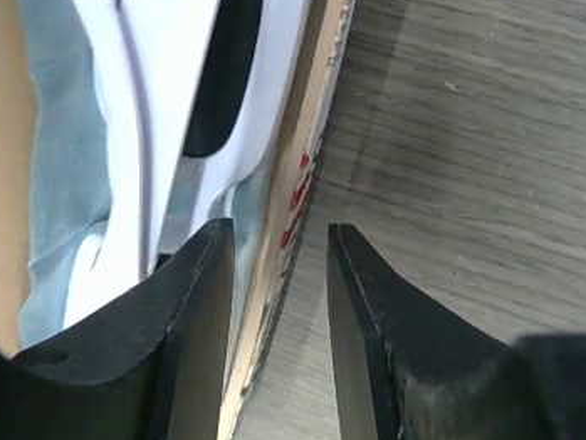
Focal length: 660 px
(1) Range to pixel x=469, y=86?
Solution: 5.5 inches
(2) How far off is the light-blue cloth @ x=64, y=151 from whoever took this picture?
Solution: 5.4 inches
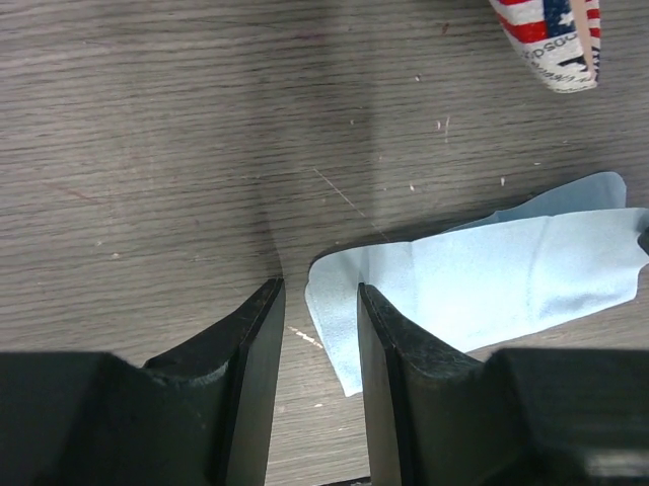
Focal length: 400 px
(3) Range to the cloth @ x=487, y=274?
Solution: 6.2 inches
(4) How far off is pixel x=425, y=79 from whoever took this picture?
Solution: 4.8 inches
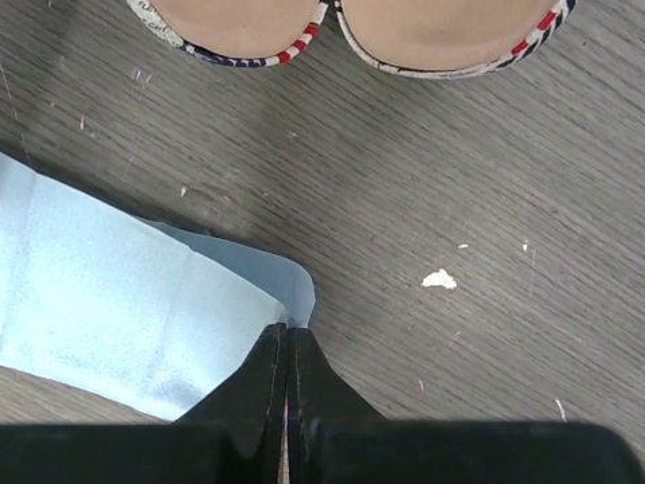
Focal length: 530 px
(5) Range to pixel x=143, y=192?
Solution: 6.2 inches
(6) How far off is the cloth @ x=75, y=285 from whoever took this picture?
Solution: 6.4 inches
